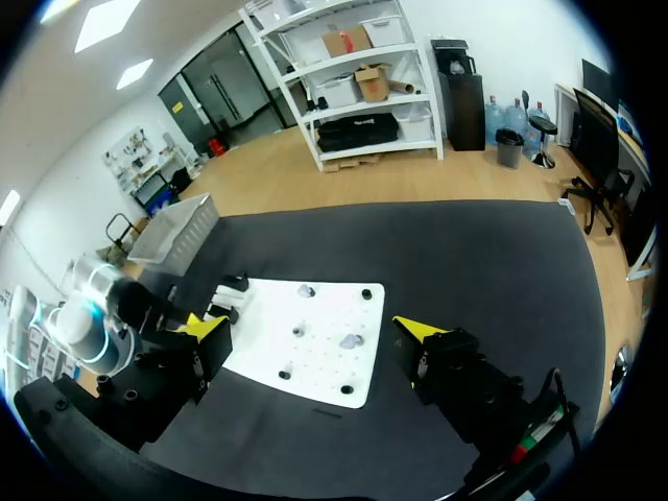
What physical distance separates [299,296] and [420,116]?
5.859 feet

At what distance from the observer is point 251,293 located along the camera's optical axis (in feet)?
1.15

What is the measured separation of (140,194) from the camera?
3.14m

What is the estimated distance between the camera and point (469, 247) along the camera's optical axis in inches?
10.37

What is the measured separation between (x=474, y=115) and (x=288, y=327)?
2.02 meters

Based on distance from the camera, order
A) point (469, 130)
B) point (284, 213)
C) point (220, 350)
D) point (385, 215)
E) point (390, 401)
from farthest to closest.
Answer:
point (469, 130) → point (284, 213) → point (385, 215) → point (390, 401) → point (220, 350)

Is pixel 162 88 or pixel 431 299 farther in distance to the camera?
pixel 162 88

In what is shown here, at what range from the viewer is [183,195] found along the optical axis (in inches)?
140.73

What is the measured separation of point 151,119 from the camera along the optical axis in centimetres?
317.3

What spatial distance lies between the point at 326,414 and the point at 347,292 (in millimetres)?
163

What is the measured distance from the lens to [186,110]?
11.490ft

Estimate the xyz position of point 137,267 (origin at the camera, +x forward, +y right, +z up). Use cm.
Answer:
(227.0, -249.9, -33.3)

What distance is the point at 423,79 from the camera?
137.2 centimetres

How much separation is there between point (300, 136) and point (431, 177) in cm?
225.3

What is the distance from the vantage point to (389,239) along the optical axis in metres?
0.33

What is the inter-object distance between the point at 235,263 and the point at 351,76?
5.373 ft

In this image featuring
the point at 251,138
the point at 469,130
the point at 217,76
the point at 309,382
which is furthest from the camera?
the point at 251,138

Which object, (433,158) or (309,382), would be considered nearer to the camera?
(309,382)

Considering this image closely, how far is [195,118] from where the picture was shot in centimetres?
367.8

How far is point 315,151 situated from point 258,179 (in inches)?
36.30

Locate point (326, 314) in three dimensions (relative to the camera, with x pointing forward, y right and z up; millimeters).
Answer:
(280, 9, -93)

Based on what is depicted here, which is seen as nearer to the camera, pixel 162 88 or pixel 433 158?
pixel 433 158

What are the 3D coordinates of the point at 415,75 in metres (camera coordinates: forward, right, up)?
(1.408, 0.866, 1.503)
